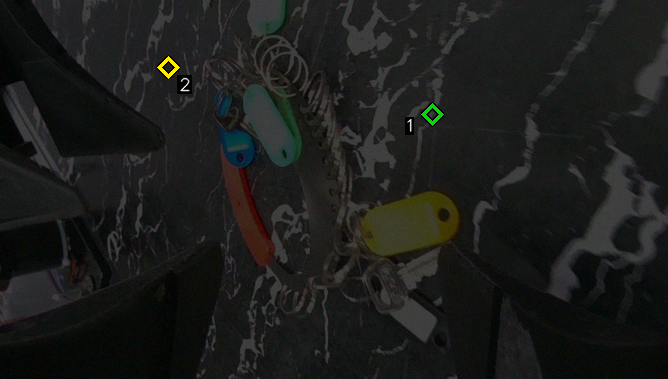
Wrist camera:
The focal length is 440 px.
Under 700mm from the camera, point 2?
Yes
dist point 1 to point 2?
226mm
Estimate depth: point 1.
182mm
